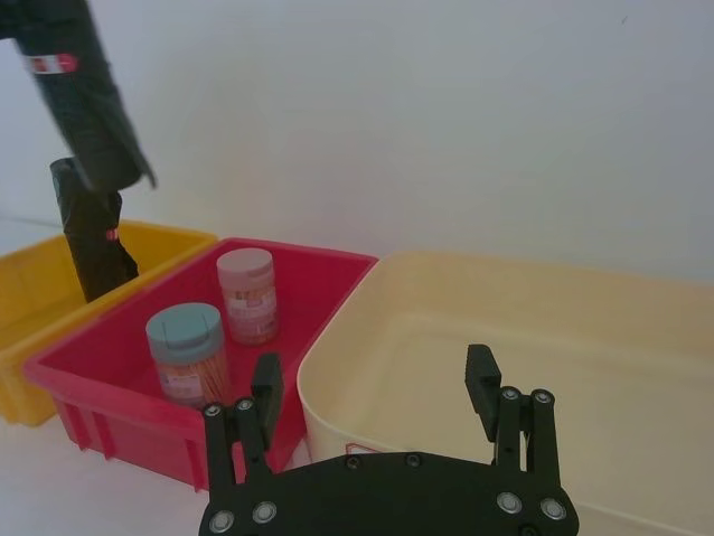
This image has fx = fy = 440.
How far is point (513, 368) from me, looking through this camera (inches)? The depth is 15.2 inches.
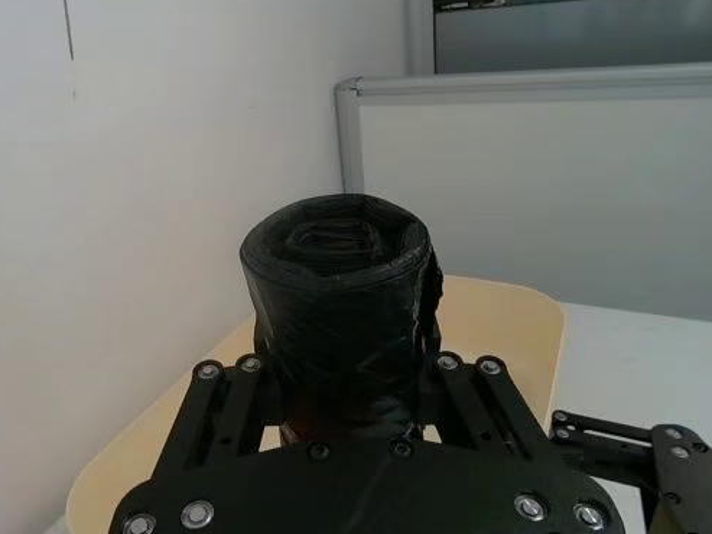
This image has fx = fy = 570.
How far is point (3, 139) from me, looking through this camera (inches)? The depth is 13.9 inches.
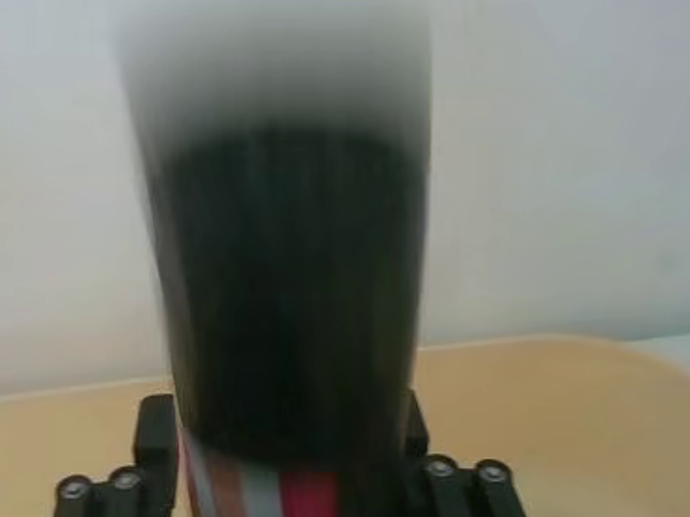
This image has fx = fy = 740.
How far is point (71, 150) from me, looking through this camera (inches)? The depth is 11.5 inches.
